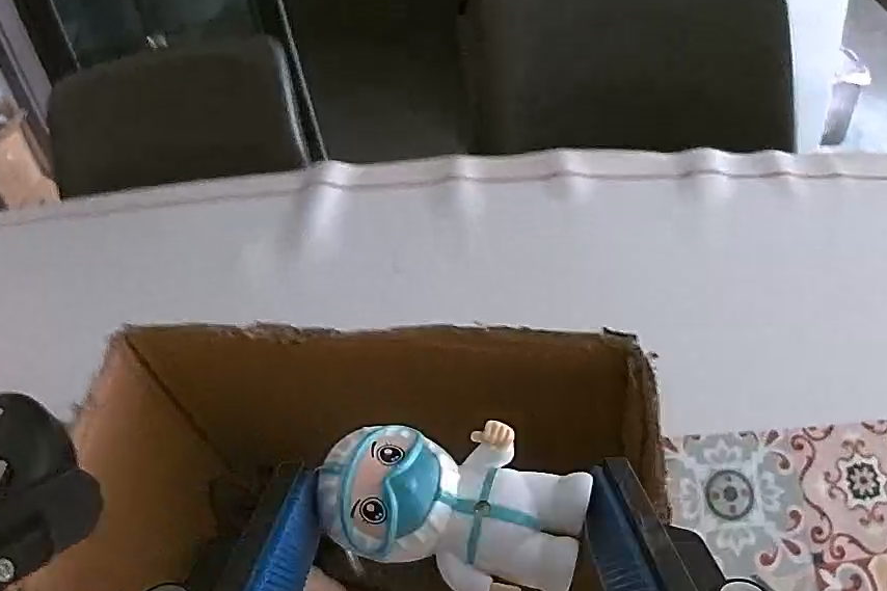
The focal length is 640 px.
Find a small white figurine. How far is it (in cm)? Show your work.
Location: (397, 498)
Edges: (333, 448), (577, 549)
Size in pixels = √((577 − 333)² + (549 − 448)²) = 264 px
Physical size ≈ 4.7 cm
Depth = focal length × physical size ÷ size in pixels = 640 × 4.7 ÷ 264 = 11.4 cm
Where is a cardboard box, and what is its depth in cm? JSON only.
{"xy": [183, 409], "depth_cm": 31.8}
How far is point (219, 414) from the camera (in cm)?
31.8
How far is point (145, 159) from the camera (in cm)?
66.9
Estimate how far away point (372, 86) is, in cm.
218.2
